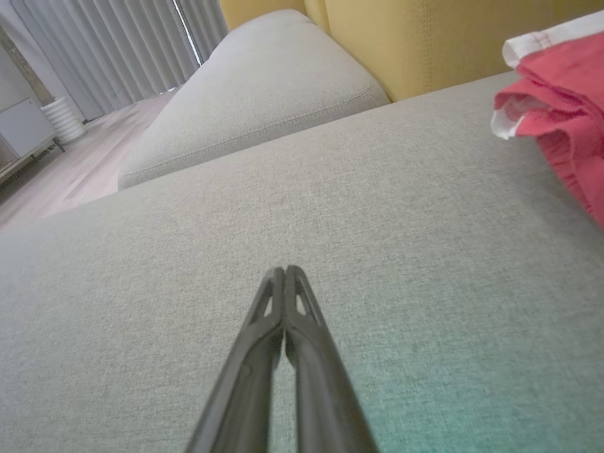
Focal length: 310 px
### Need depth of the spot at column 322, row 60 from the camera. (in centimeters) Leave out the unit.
70.1

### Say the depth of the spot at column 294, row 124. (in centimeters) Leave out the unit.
55.1

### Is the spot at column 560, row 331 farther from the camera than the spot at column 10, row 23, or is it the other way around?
spot at column 10, row 23

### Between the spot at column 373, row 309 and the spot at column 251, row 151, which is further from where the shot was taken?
spot at column 251, row 151

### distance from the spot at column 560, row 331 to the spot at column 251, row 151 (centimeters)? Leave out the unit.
31.7

